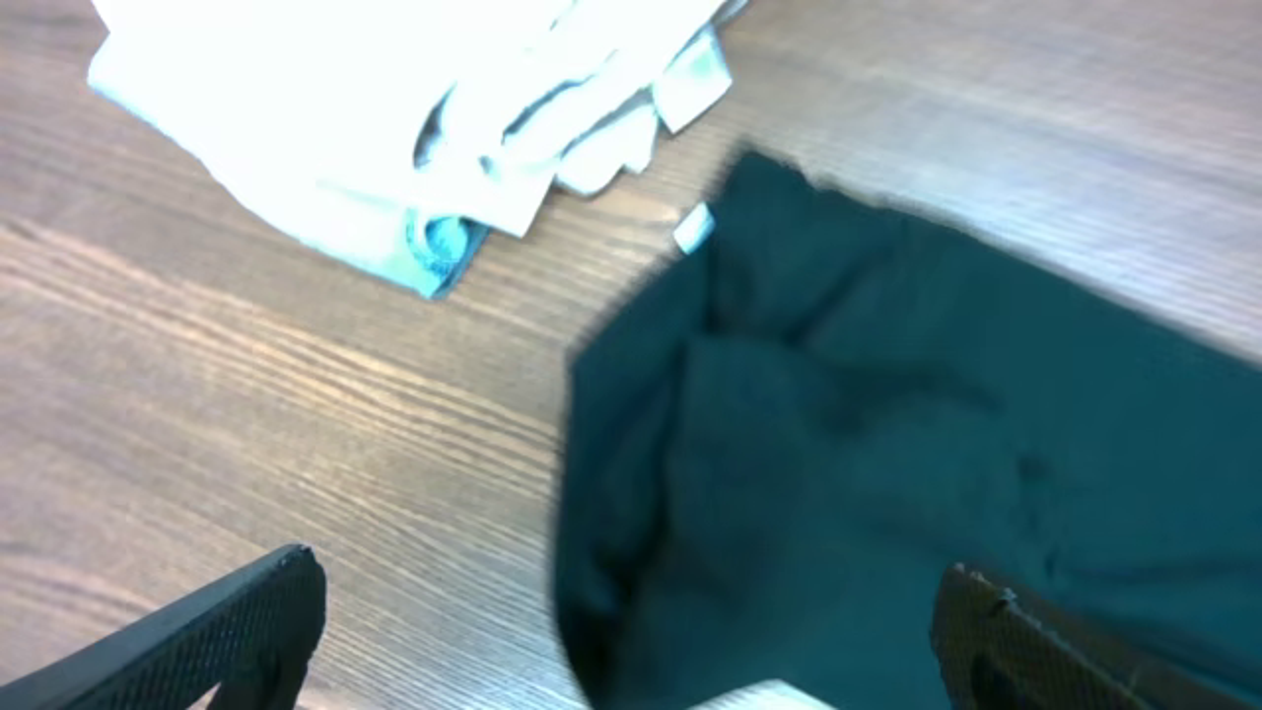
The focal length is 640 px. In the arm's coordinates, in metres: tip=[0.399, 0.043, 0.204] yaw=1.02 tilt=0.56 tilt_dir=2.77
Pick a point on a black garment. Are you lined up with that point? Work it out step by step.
Black garment: at (874, 411)
Where the gripper would land: (679, 471)
Error right in the image ≈ 0.088 m
Error up in the image ≈ 0.028 m
Image right, in the arm's axes = (cos(yaw), sin(yaw)) = (cos(1.02), sin(1.02)) = (0.523, 0.852)
Image up, in the arm's axes = (-sin(yaw), cos(yaw)) = (-0.852, 0.523)
Move = error right × image right + error up × image up = 0.088 × (0.523, 0.852) + 0.028 × (-0.852, 0.523) = (0.022, 0.090) m
Target = tip + move = (0.399, 0.043) + (0.022, 0.090) = (0.421, 0.133) m
Distance to move = √(0.022² + 0.090²) = 0.093 m
Lined up (within 0.02 m)? 0.093 ≥ 0.02, so no
